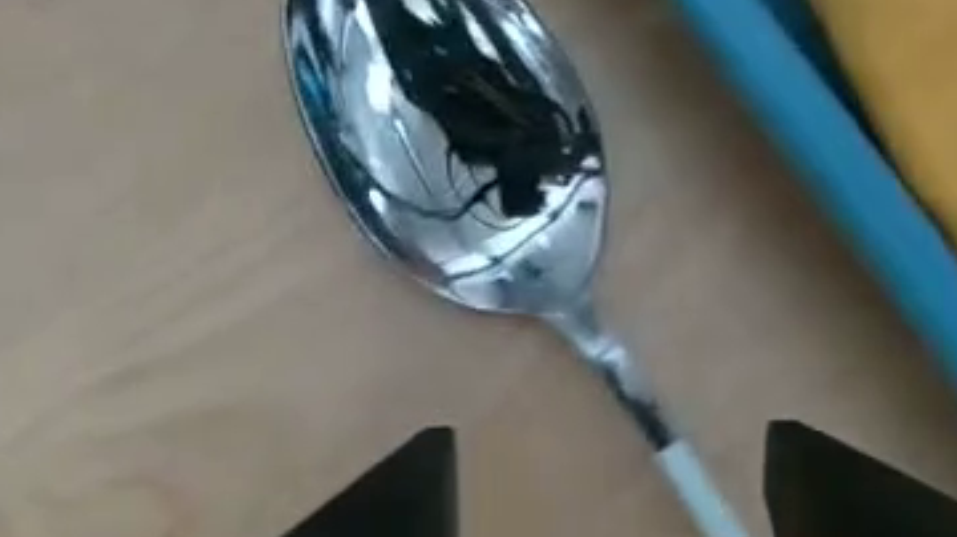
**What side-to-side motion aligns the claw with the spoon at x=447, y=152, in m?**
left by 0.023 metres

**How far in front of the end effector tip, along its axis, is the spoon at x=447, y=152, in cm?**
around 4.2 centimetres

